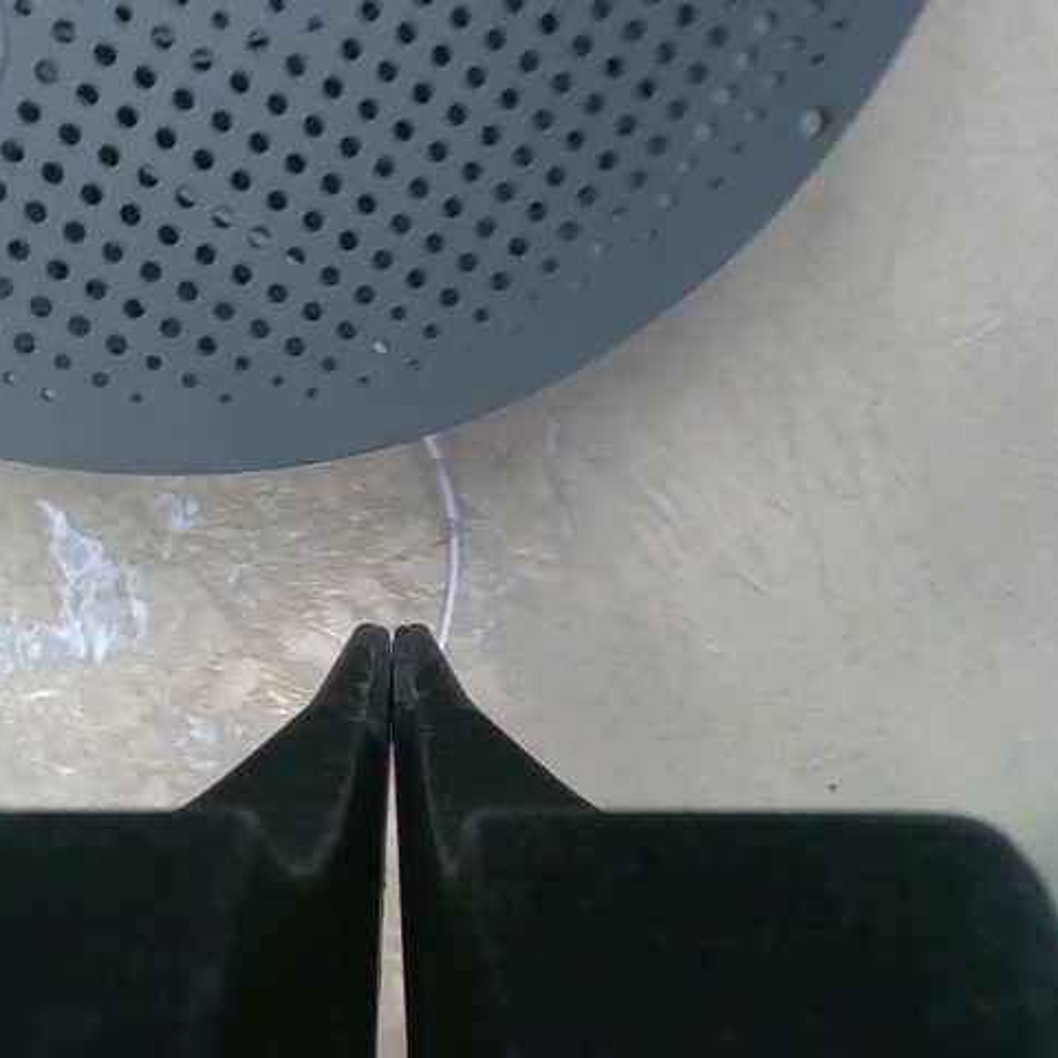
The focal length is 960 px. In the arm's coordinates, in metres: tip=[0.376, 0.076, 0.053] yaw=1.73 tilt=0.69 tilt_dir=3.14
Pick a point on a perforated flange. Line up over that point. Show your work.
Perforated flange: pixel (139, 232)
Going straight down, the gripper lands at: (363, 571)
Error right in the picture ~ -0.031 m
Error up in the picture ~ 0.059 m
Picture right, in the arm's axes = (cos(yaw), sin(yaw)) = (cos(1.73), sin(1.73)) = (-0.159, 0.987)
Picture up, in the arm's axes = (-sin(yaw), cos(yaw)) = (-0.987, -0.159)
Move = error right * picture right + error up * picture up = -0.031 * (-0.159, 0.987) + 0.059 * (-0.987, -0.159) = (-0.053, -0.040) m
New position = tip + move = (0.376, 0.076) + (-0.053, -0.040) = (0.323, 0.036) m
Length of the move = sqrt((-0.053)**2 + (-0.040)**2) = 0.066 m
Lined up to begin with (within 0.02 m)? 0.066 >= 0.02, so no
